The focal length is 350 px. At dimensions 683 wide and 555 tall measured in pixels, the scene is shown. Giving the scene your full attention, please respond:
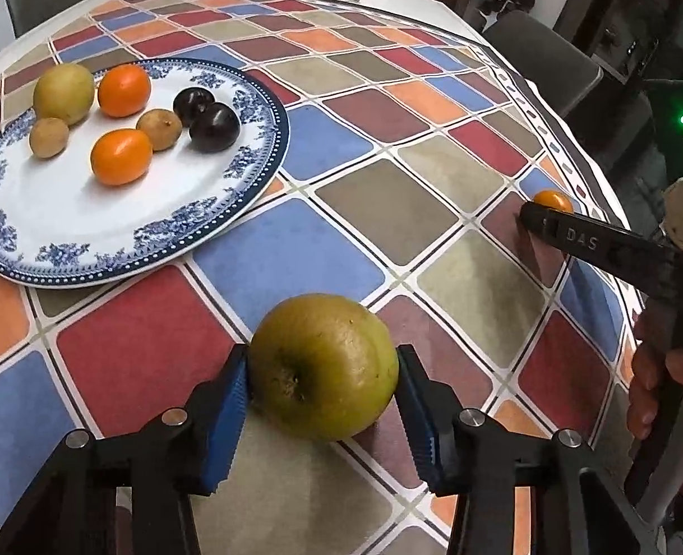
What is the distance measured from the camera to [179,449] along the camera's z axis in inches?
2.54

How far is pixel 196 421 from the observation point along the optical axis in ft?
0.240

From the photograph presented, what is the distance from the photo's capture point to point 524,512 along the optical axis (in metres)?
0.117

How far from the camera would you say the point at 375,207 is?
19.2 cm

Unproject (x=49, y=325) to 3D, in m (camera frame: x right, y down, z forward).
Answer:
(-0.128, 0.023, 0.110)

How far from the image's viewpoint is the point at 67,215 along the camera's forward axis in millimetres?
136

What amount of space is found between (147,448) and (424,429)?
65 mm

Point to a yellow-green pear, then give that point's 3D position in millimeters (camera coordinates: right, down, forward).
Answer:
(323, 364), at (-5, 23, 89)

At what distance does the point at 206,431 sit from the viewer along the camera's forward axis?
70 millimetres

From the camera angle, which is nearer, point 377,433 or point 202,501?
point 202,501

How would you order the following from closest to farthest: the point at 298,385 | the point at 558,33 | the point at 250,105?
the point at 298,385, the point at 250,105, the point at 558,33

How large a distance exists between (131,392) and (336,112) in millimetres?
226

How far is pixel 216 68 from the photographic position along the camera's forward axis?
0.723 feet

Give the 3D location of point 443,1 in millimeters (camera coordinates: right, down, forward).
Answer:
(702, -1787, 1652)

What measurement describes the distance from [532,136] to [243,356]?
37.8 cm

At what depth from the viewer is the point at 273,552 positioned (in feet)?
0.303

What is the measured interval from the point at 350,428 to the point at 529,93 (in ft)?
1.804

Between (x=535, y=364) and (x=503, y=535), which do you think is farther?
(x=535, y=364)

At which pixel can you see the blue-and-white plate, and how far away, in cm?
(45,226), 12.8 cm
